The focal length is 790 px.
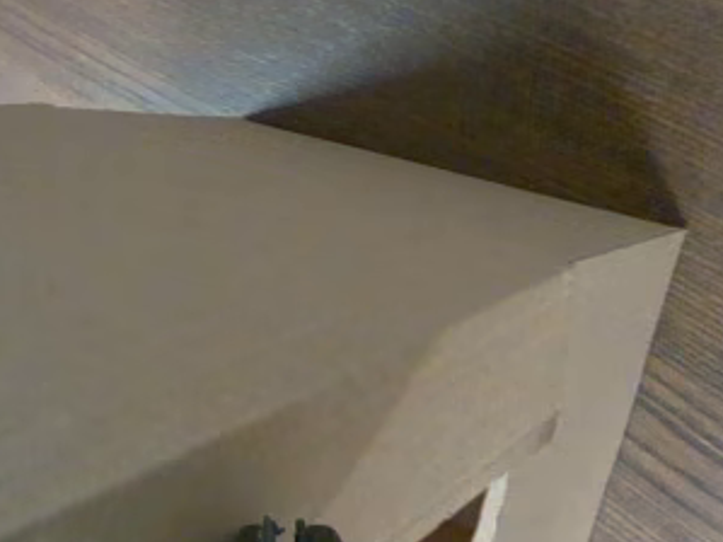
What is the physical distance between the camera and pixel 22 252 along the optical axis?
13.7 cm

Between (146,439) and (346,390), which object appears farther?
(346,390)

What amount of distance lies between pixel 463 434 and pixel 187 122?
20.9 cm

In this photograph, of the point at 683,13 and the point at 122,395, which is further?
the point at 683,13

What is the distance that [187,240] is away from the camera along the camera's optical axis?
0.159 metres

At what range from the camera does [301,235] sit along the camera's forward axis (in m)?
0.176

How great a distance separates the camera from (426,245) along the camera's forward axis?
0.594 feet

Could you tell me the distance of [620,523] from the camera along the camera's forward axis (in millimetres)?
272

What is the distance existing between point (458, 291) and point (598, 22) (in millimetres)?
146

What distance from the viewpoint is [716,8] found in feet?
0.781

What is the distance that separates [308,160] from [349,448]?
6.56 inches

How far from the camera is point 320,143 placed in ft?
1.007

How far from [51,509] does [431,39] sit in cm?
25.1

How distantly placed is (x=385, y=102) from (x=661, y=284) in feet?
0.400

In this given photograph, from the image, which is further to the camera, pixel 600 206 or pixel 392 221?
pixel 600 206

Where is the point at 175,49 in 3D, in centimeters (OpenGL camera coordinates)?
(-8.9, 10.6, -36.8)

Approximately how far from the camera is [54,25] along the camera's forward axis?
0.420 meters

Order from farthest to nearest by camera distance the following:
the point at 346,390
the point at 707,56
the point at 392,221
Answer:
the point at 707,56
the point at 392,221
the point at 346,390

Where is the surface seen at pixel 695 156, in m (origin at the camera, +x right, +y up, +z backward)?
(0.100, 0.035, -0.247)

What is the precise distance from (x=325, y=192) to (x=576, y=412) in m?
0.090

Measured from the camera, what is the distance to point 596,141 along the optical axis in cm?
26.2

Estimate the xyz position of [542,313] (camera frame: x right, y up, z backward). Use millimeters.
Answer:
(37, -9, -168)

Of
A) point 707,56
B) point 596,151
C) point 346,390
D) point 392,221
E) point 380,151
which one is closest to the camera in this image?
point 346,390
